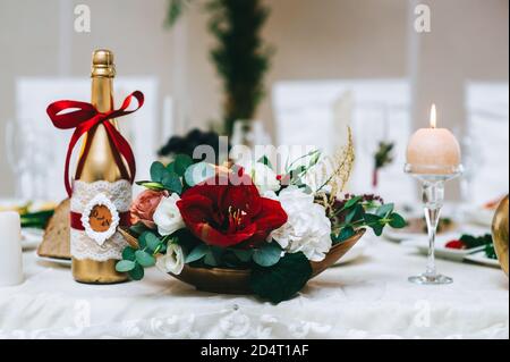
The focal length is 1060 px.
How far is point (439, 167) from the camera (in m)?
1.42
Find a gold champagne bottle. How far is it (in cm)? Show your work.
Location: (99, 182)
Edge pixels: (96, 281), (103, 50)
Apparent size = √((103 − 96)² + (281 − 50)²) = 231 px
True size ≈ 31.2 cm
Depth = focal length × true size ÷ apparent size = 1060 × 31.2 ÷ 231 = 143.2 cm
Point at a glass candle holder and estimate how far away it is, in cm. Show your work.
Location: (432, 212)
Edge pixels: (431, 284), (433, 167)
Apparent size = √((433 − 431)² + (284 − 167)²) = 117 px
True size ≈ 16.0 cm
Depth = focal length × true size ÷ apparent size = 1060 × 16.0 ÷ 117 = 145.0 cm
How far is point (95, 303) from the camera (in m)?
1.35
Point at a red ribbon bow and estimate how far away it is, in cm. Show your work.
Location: (90, 123)
Edge pixels: (50, 118), (128, 143)
Apparent size = √((128 − 50)² + (143 − 118)²) = 82 px
True size ≈ 11.1 cm
Depth = focal length × true size ÷ apparent size = 1060 × 11.1 ÷ 82 = 143.5 cm
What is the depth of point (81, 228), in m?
1.43
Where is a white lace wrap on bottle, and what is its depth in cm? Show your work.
Location: (81, 204)
Edge pixels: (93, 259), (104, 182)
Apparent size = √((104 − 93)² + (259 − 182)²) = 78 px
True size ≈ 10.5 cm
Depth = focal length × true size ÷ apparent size = 1060 × 10.5 ÷ 78 = 142.7 cm
